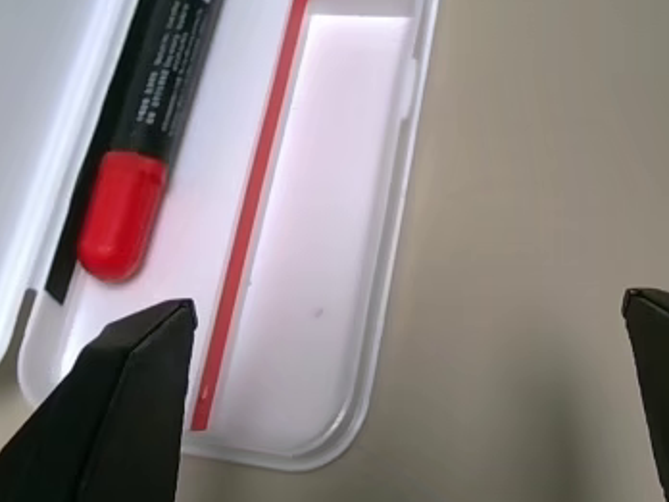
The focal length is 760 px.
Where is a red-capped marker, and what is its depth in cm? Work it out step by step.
Location: (133, 170)
Endpoints: (133, 80), (190, 97)
Size in the image = √((190 - 133)² + (97 - 80)²) = 59 px
True size ≈ 1.6 cm
Depth = focal length · true size / size in the image = 760 · 1.6 / 59 = 20.6 cm
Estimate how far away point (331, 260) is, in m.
0.198
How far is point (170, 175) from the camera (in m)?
0.214
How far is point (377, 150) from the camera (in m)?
0.208
